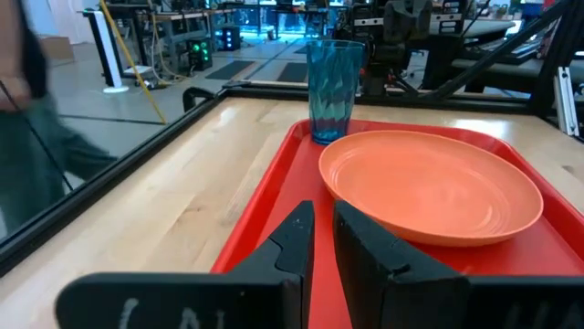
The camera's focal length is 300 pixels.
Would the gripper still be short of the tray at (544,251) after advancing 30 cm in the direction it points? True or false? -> false
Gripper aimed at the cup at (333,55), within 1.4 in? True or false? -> false
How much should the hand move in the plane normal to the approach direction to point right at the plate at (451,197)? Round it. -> Move the gripper 19 cm right and 11 cm down.
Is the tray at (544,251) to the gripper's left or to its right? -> Easy: right.
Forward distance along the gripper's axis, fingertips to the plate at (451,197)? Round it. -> 24 cm along the approach axis.
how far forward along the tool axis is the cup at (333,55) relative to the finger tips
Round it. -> I'd say 36 cm.
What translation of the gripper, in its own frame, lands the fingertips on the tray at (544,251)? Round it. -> The fingertips will meet the tray at (544,251) after a gripper-frame move of 24 cm right, 13 cm down and 15 cm forward.
